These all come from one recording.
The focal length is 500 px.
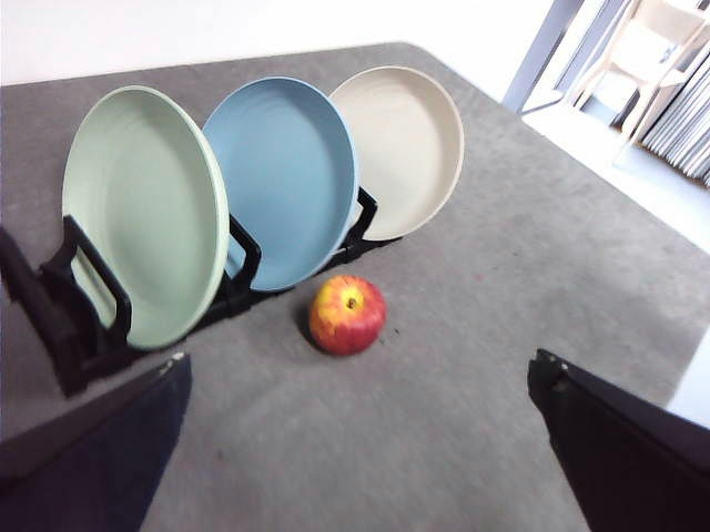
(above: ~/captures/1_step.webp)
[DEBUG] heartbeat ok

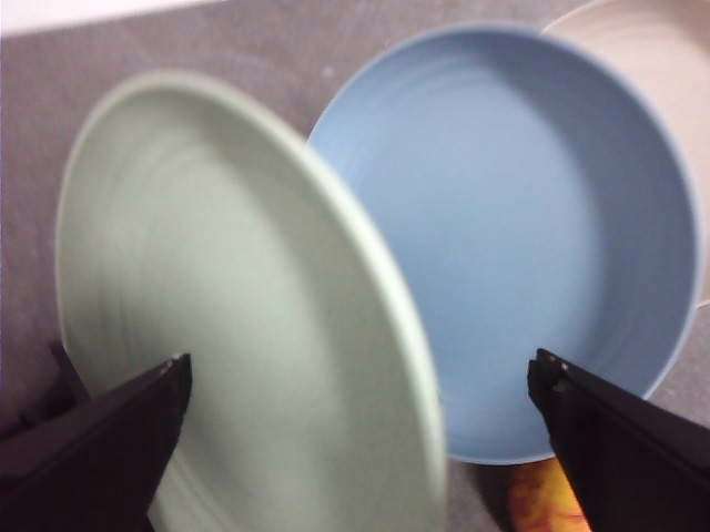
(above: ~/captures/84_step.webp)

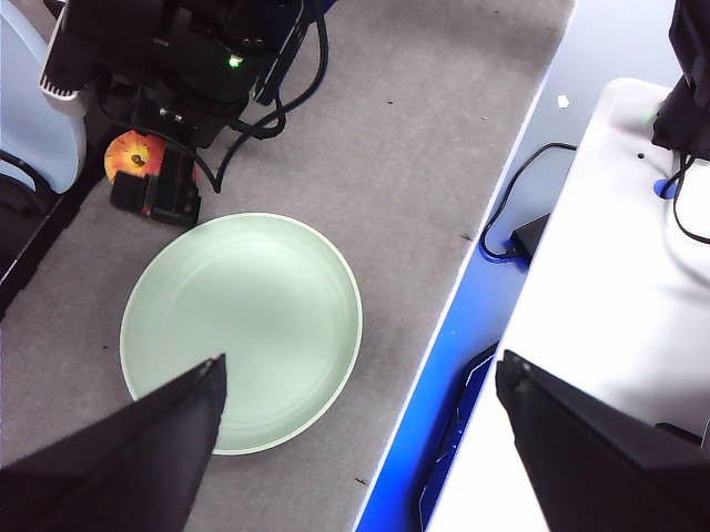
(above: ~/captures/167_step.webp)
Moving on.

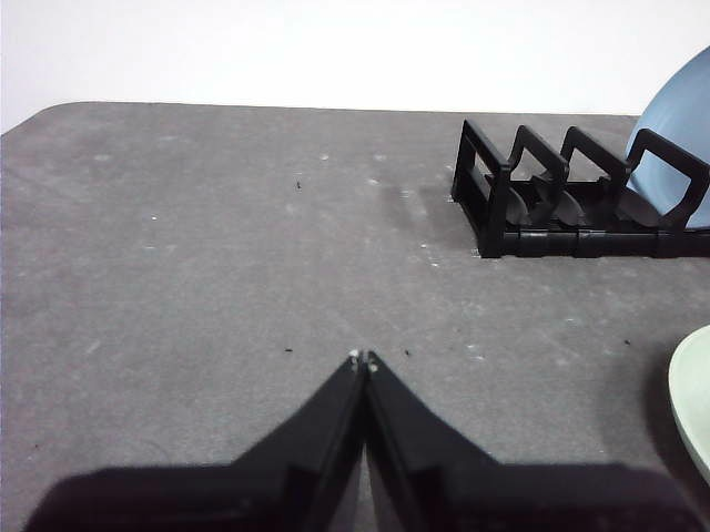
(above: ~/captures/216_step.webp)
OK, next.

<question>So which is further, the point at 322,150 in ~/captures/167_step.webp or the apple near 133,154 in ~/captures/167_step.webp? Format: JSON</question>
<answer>{"estimate": "point at 322,150 in ~/captures/167_step.webp"}</answer>
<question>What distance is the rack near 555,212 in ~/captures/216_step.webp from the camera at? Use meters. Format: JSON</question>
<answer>{"estimate_m": 0.431}</answer>
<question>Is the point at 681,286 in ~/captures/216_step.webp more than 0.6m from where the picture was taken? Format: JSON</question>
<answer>{"estimate": false}</answer>
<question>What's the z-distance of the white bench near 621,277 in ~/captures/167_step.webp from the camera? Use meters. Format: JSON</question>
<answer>{"estimate_m": 0.424}</answer>
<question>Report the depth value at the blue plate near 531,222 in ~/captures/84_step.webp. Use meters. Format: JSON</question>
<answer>{"estimate_m": 0.234}</answer>
